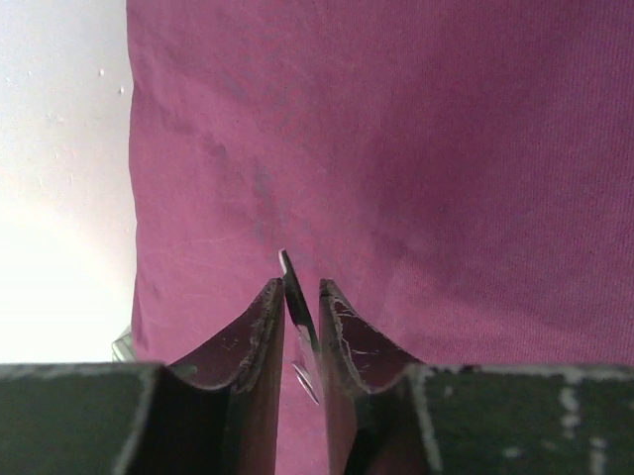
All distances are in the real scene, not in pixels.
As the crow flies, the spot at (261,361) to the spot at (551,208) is 85 mm.
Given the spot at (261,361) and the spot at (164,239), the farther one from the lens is the spot at (164,239).
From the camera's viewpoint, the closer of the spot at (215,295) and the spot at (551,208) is the spot at (551,208).
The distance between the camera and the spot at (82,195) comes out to 336 mm.
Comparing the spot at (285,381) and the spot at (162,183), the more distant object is the spot at (162,183).
